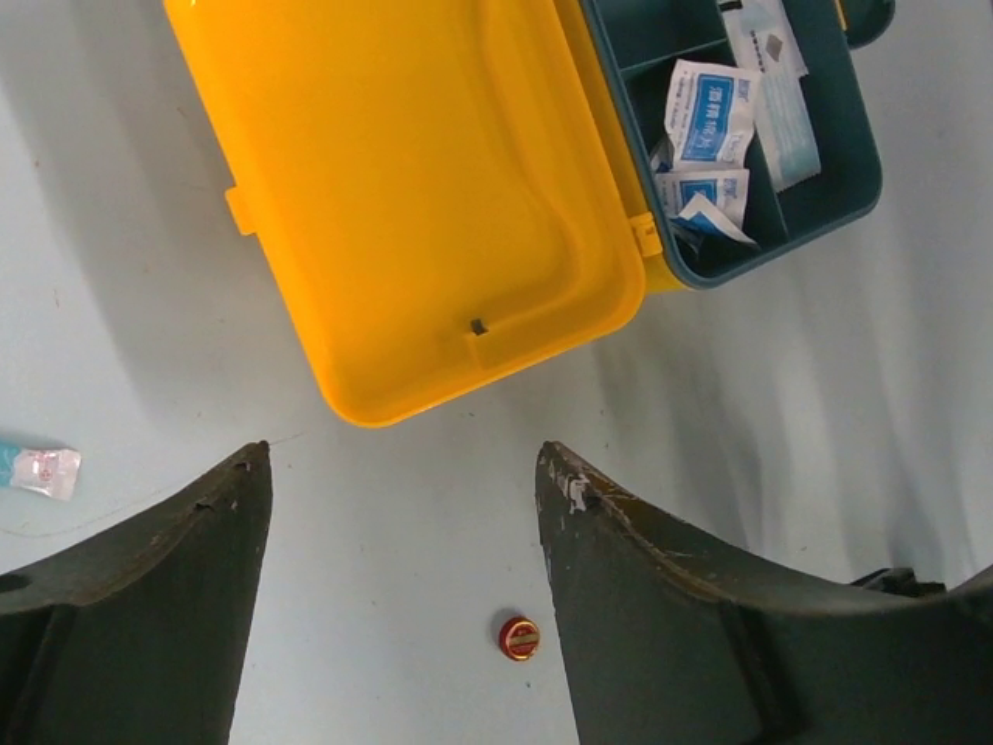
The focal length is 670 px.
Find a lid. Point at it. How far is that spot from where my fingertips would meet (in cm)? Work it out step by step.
Where the fingertips would meet: pixel (400, 459), depth ~ 14.9 cm
Lid: pixel (424, 197), depth ~ 31.2 cm
Ahead = object depth - fingertip depth = 31.2 - 14.9 = 16.3 cm
Right of the fingertips ~ 0.9 cm
Down from the fingertips ~ -10.1 cm
Straight-line distance = sqrt(ahead**2 + right**2 + down**2) = sqrt(16.3**2 + 0.9**2 + (-10.1)**2) = 19.2 cm
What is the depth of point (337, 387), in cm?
29.8
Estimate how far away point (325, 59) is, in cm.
30.0
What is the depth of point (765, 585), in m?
0.071
